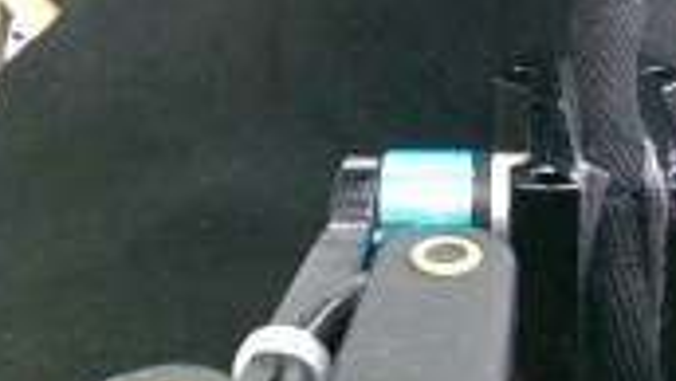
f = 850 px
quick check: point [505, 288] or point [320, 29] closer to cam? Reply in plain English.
Point [505, 288], by the look of it.

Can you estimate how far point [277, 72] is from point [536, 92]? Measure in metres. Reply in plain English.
That's roughly 0.066 meters.

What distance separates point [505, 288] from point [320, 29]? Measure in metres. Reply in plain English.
I get 0.089 meters.

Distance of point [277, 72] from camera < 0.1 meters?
no

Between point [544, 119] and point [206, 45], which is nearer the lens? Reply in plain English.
Point [544, 119] sits closer.

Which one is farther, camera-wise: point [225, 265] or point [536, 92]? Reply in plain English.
I think point [225, 265].

